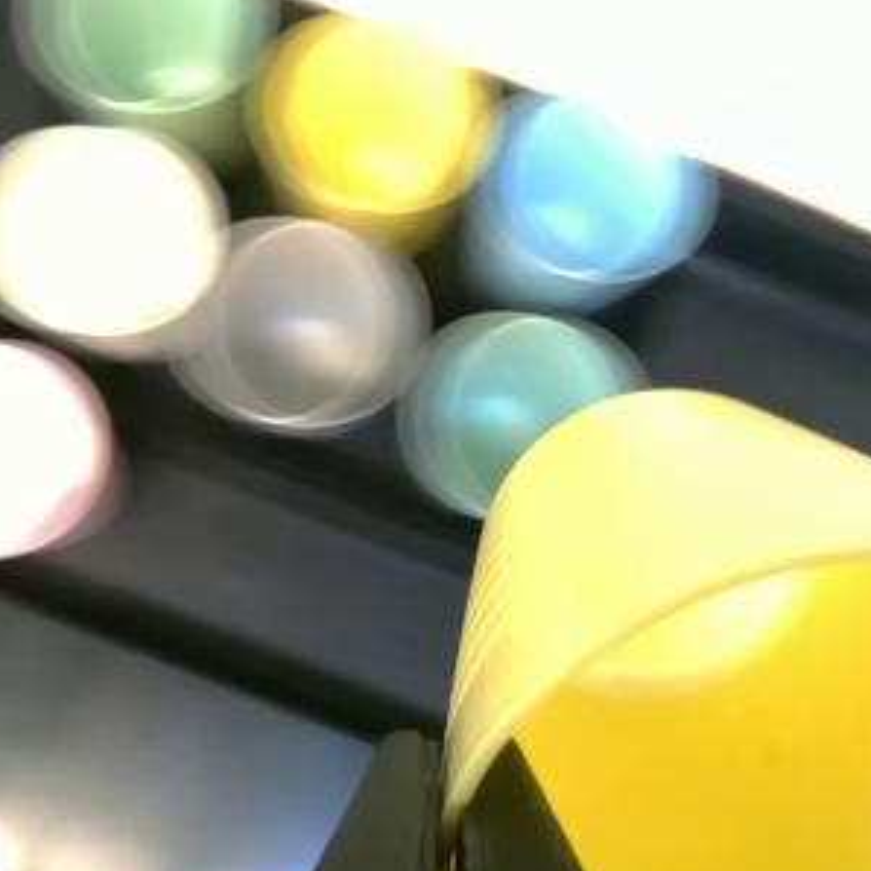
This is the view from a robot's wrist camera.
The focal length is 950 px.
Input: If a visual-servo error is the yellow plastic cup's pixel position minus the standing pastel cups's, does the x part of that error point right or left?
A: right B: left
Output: A
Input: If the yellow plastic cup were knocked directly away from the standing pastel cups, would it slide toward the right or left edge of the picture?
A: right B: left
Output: A
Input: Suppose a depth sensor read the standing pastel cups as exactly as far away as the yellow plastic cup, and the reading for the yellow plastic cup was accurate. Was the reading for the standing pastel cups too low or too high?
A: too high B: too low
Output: B
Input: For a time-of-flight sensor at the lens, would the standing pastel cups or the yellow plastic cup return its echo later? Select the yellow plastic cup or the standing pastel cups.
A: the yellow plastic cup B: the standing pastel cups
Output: B
